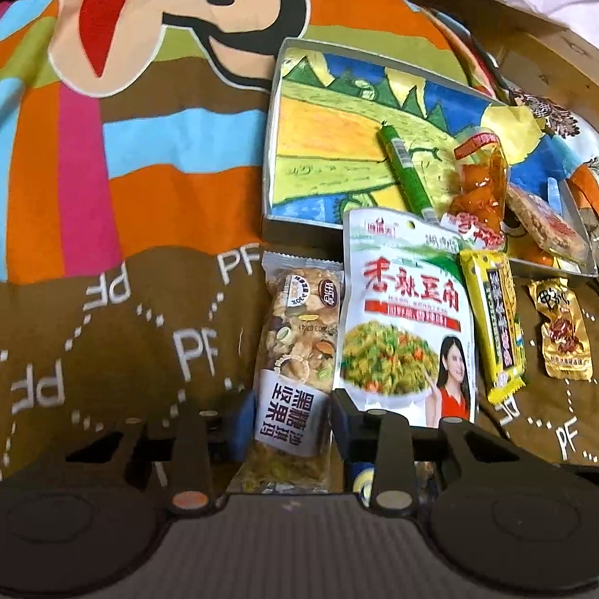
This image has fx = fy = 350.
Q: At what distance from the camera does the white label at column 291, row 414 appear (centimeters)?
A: It's about 13.5 cm away.
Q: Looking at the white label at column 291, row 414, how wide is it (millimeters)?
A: Around 27 mm, I'd say.
